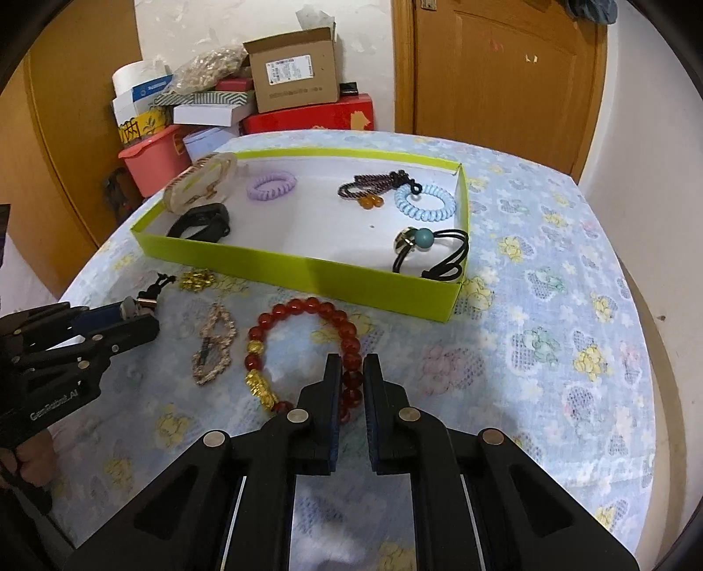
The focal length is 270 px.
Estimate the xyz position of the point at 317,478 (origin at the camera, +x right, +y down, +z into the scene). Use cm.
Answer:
(-1.4, 8.1, 9.9)

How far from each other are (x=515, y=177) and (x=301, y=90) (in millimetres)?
663

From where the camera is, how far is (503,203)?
0.222 m

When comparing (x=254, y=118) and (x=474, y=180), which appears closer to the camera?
(x=474, y=180)

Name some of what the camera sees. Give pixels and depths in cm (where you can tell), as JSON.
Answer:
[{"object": "blue coil tie", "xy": [424, 202]}, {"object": "teal bead", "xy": [424, 238], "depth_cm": 16.2}, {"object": "gold chain", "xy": [197, 279]}, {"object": "red bead bracelet", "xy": [302, 347]}, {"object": "braided cord", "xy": [373, 187]}, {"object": "rhinestone hair clip", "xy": [212, 347], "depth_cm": 14.3}]

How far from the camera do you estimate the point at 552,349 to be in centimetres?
12.6

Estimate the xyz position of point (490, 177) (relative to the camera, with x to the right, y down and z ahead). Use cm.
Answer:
(15.9, -13.4, 25.6)

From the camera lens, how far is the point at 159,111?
53.6cm

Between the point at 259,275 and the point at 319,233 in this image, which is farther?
the point at 319,233

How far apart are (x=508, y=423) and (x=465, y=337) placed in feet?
0.176

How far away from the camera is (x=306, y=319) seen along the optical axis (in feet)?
0.503

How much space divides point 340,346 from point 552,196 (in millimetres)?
293

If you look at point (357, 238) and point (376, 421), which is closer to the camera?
point (376, 421)

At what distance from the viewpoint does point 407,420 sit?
0.232 feet

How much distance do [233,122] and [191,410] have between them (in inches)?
29.77

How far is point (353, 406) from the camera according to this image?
0.117 meters

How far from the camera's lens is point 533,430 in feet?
0.330

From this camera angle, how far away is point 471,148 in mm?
310
